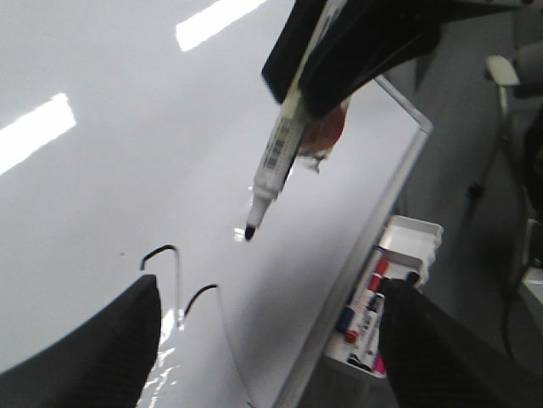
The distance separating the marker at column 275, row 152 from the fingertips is 3.2 inches.
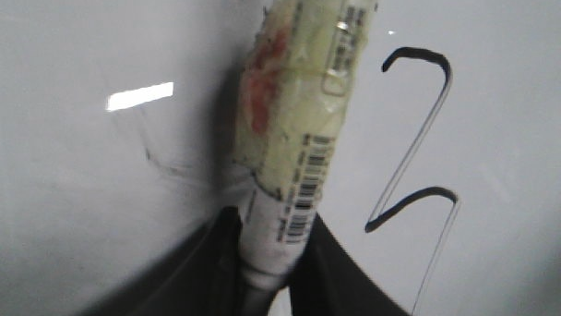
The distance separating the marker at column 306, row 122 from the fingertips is 1.9 inches.
